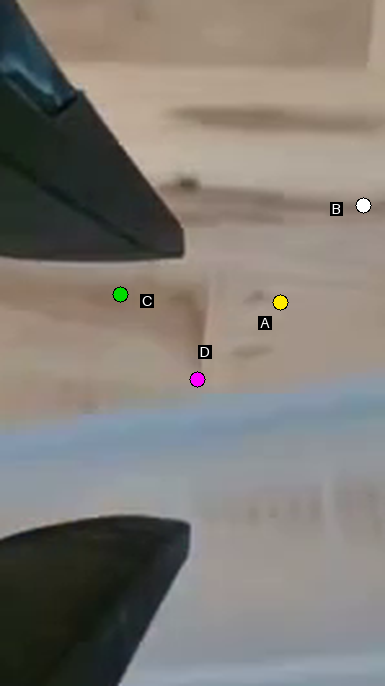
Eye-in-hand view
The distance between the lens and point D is 13.7 inches.
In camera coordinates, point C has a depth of 14.2 inches.
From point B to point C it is 4.2 inches.
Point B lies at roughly 13.1 inches from the camera.
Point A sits 13.4 inches from the camera.
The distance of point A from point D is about 1.8 inches.
